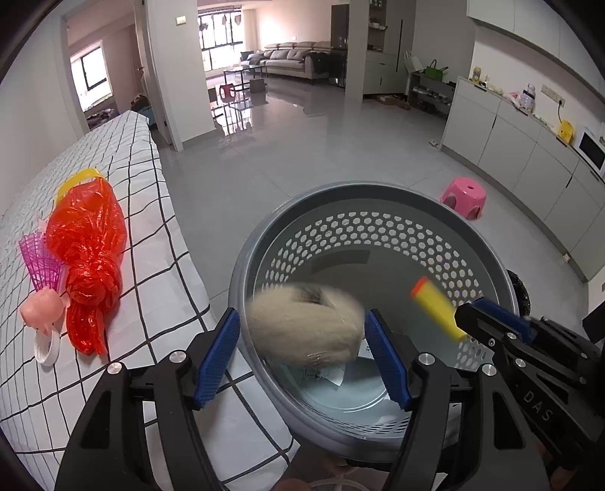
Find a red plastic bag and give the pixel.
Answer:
[89,249]

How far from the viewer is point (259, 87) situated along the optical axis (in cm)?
316.7

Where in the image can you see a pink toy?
[42, 310]

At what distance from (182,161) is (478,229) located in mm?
2361

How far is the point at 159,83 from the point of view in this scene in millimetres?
1286

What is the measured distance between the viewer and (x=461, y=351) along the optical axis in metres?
0.199

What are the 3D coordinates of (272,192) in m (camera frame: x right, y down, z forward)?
(-0.185, -0.369, 1.384)

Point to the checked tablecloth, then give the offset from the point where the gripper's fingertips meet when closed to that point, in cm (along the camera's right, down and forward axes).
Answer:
(144,181), offset (-19.3, -12.0, 9.4)

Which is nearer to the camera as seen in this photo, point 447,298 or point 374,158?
point 447,298

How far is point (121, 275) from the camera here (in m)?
0.141

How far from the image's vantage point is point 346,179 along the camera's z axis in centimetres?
147.9

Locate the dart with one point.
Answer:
[435, 310]

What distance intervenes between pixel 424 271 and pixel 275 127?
2.232m

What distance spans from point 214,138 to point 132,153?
6.681 feet

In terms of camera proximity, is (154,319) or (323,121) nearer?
(154,319)

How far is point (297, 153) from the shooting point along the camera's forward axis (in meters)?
1.696

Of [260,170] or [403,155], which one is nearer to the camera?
[260,170]

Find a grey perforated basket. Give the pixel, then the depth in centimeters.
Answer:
(378, 196), 25.0 centimeters

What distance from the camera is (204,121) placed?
185.5cm

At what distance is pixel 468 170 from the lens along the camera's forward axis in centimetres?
166.2

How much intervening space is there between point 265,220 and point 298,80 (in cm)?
494.1

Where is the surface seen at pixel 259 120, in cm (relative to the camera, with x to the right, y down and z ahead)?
(-47.8, -143.8, 221.5)

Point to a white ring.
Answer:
[47,349]
